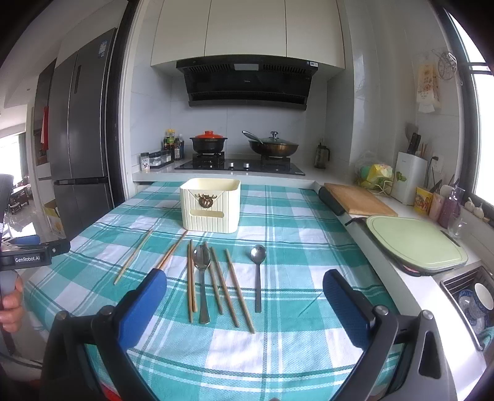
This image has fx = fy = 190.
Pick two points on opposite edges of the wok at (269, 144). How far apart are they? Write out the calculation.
Actual size ≈ 29.8 cm
Edges: (249, 144), (298, 145)
Size in the image = √((298 − 249)² + (145 − 144)²) = 49 px
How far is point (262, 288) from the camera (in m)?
0.344
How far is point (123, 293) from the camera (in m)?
0.291
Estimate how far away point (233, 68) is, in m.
0.981
